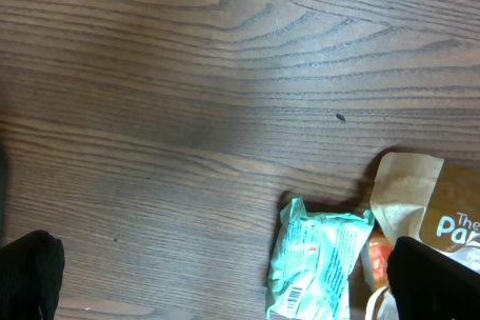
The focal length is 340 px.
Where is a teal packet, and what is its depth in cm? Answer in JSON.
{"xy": [322, 239], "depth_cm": 26.6}
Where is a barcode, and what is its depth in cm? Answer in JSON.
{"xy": [295, 295], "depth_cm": 28.6}
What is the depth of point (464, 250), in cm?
21.7
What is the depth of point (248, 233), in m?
0.299
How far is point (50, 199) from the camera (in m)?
0.294
